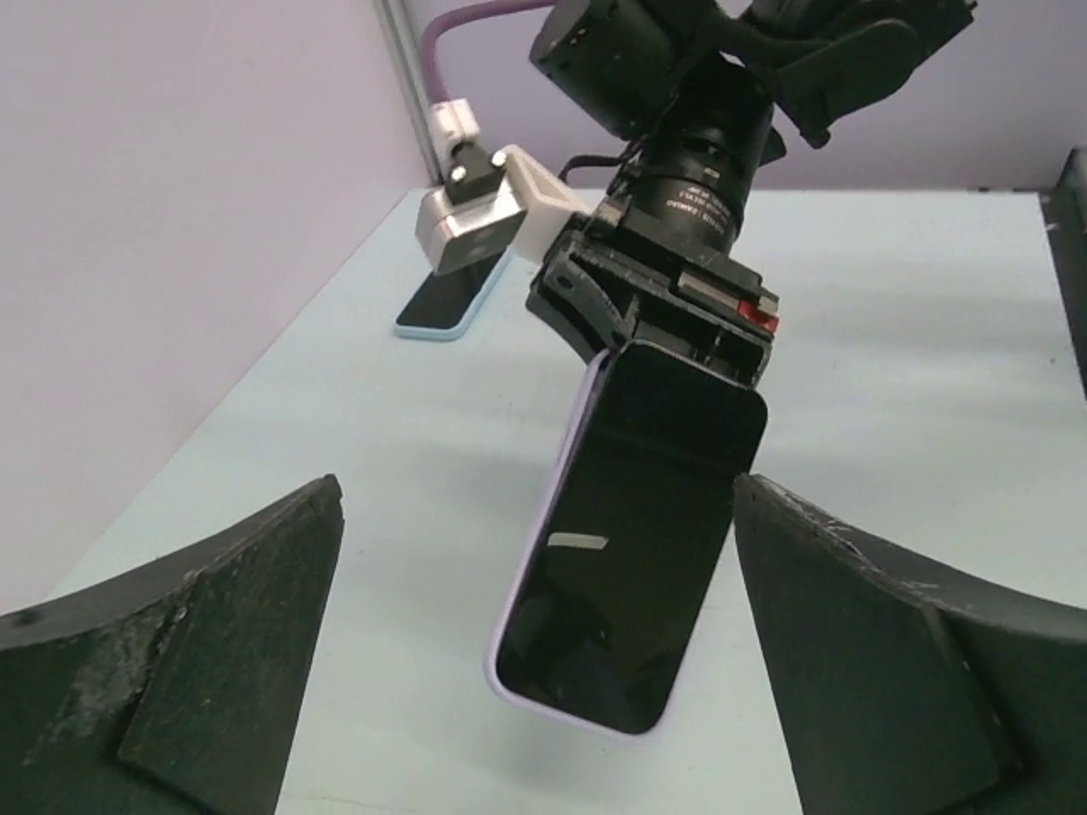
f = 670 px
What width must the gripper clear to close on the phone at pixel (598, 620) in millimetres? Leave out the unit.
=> 71
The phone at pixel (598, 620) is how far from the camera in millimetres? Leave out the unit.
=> 249
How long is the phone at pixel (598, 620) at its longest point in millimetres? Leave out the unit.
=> 145
